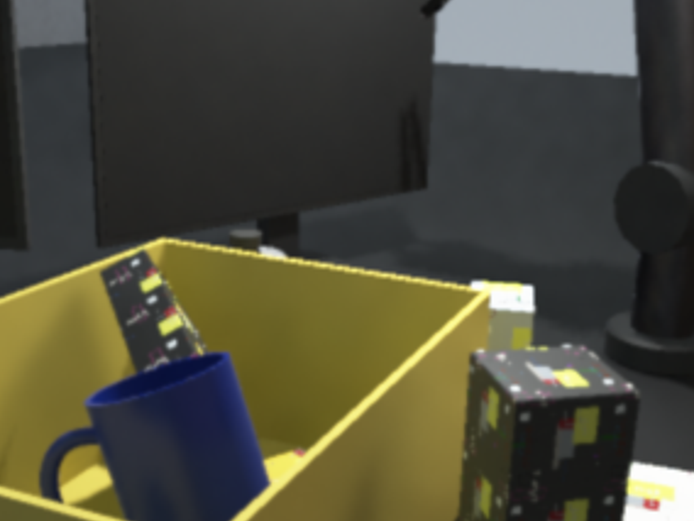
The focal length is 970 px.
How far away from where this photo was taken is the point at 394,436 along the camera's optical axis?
58.2cm

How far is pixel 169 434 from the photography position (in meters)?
0.490

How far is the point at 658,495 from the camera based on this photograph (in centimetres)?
73.1

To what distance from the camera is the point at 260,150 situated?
48.71 inches

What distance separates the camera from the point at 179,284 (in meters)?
0.860

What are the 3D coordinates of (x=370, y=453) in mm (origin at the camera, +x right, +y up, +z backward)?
(13, -110, -547)

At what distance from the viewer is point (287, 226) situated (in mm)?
1312

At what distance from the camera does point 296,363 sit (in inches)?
32.61

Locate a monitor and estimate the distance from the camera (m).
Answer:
(252, 77), 1.204 m

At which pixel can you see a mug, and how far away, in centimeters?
(172, 448), 49.1 centimeters

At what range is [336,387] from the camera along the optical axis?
81.8 centimetres
